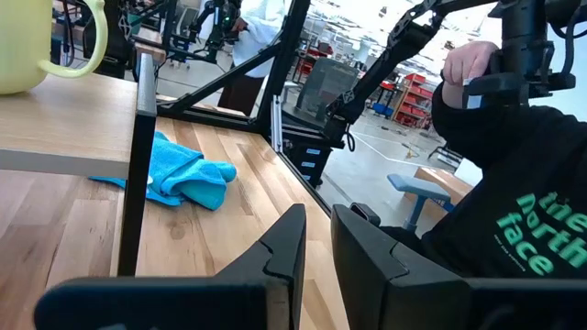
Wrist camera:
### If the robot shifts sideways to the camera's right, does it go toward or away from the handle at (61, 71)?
away from

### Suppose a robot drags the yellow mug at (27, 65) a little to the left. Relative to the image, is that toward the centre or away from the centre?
away from the centre

